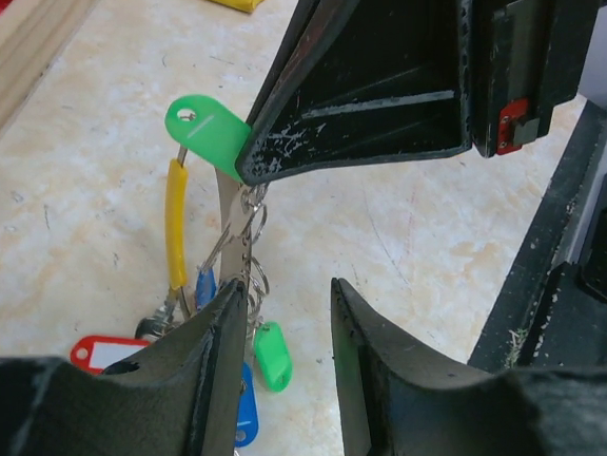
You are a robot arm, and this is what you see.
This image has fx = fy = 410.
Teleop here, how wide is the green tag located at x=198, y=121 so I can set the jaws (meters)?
0.019m.
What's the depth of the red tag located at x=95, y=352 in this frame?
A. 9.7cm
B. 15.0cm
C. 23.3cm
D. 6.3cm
C. 23.3cm
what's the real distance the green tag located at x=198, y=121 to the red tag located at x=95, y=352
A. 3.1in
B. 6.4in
B. 6.4in
